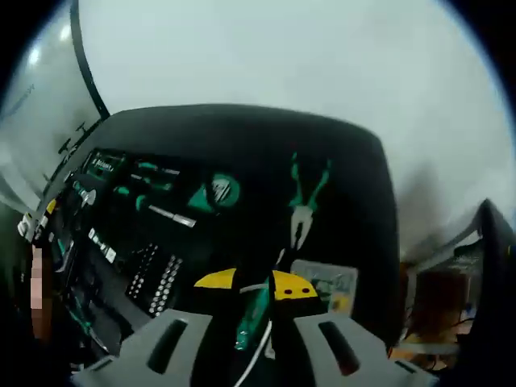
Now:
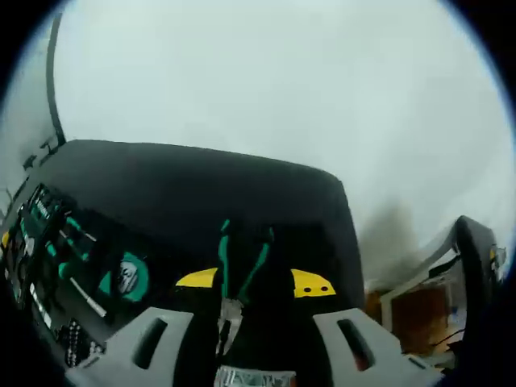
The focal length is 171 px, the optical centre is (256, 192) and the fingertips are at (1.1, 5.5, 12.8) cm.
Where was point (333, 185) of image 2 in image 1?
[373, 143]
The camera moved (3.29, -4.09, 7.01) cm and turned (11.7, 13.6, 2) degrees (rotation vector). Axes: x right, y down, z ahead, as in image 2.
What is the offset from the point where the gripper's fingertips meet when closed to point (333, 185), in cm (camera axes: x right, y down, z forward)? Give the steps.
In image 1: (373, 143)
Lens distortion: too large to triangulate
Depth by eye ~ 29.3 cm
Right of the camera ~ 14.2 cm
Down from the camera ~ -1.4 cm
From the fingertips = (right, down, depth) - fingertips = (14.2, -1.4, 29.3) - (1.1, 5.5, 12.8) = (13.1, -6.9, 16.5) cm
Would the fingertips close on that exact spot? no
